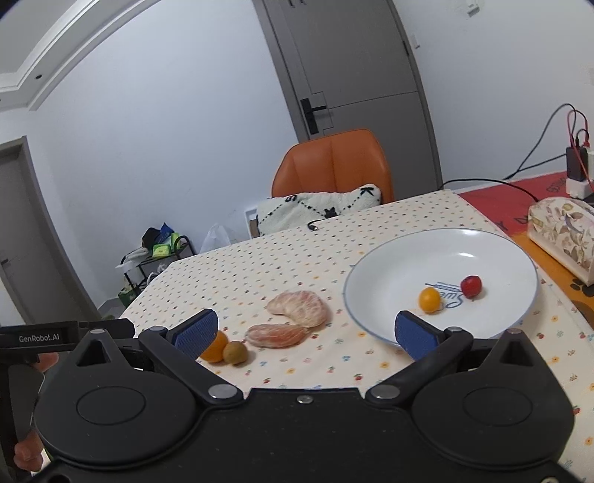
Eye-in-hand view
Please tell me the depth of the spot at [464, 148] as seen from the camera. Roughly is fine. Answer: approximately 126 cm
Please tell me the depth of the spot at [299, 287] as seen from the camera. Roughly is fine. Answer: approximately 40 cm
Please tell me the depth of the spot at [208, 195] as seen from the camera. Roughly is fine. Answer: approximately 189 cm
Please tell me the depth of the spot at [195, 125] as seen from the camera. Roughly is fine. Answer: approximately 168 cm
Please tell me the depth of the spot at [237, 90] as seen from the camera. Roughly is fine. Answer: approximately 158 cm
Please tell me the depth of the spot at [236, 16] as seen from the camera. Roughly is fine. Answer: approximately 135 cm
